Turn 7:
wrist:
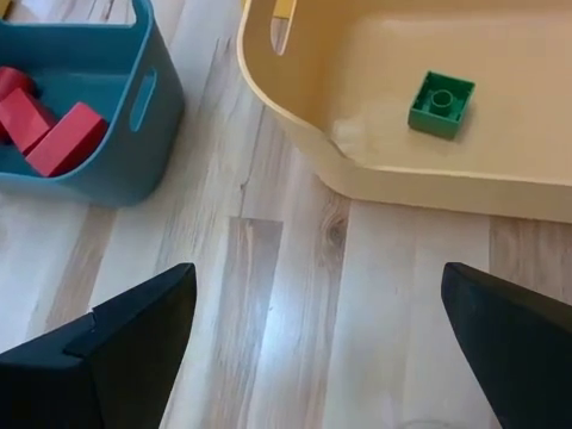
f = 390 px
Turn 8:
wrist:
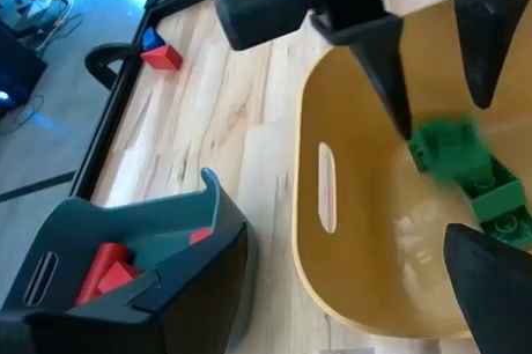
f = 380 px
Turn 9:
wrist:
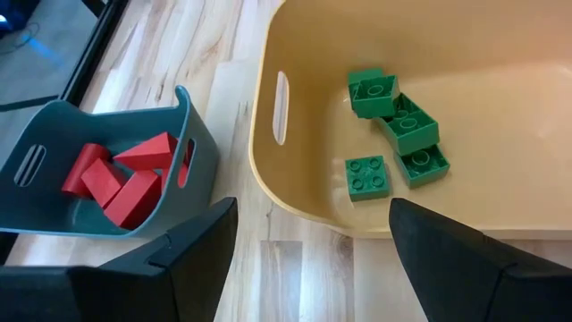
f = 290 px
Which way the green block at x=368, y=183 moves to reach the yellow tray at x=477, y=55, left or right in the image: right.
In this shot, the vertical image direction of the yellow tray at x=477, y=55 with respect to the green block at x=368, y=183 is up.
